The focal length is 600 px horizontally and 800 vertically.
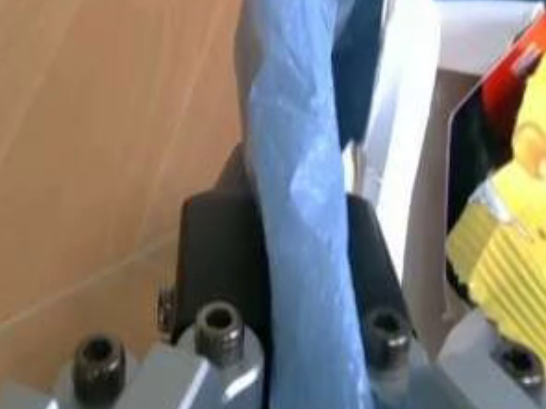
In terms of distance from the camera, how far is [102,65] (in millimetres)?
585

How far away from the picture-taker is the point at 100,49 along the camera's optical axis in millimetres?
592

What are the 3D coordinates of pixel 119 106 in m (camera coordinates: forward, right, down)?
(0.569, -0.149, -0.071)

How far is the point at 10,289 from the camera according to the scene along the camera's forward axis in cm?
48.1

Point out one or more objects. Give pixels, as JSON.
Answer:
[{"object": "blue bag", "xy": [304, 289]}]

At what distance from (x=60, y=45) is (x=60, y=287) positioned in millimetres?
201

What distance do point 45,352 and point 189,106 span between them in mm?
222

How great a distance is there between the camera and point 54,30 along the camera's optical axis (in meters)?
0.591

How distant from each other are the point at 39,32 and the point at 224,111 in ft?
0.656

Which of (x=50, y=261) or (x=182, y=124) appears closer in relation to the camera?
(x=50, y=261)

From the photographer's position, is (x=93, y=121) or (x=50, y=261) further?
(x=93, y=121)

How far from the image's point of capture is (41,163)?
53.1cm

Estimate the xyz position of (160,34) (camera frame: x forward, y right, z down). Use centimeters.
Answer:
(61.2, -11.8, -13.3)

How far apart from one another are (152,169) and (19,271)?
5.32 inches

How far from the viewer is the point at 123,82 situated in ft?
1.904

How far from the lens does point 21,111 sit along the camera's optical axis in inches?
21.59

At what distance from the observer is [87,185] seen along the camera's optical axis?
1.739ft
